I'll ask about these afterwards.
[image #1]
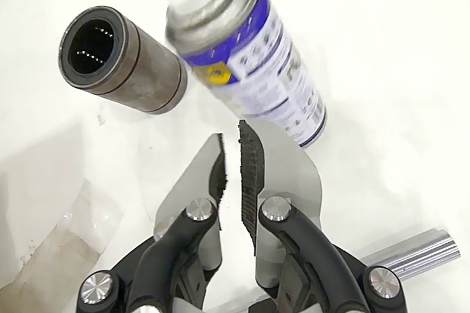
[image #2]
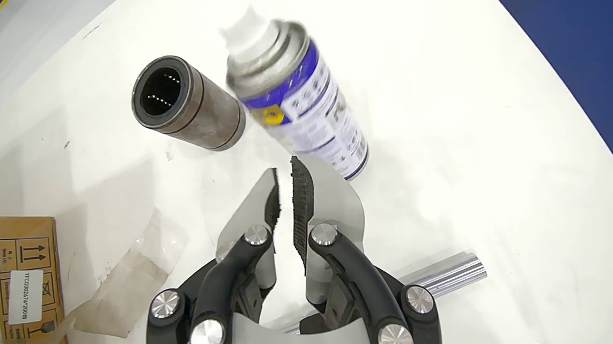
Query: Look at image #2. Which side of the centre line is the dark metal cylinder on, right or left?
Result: Left.
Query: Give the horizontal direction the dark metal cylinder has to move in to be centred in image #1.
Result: Right.
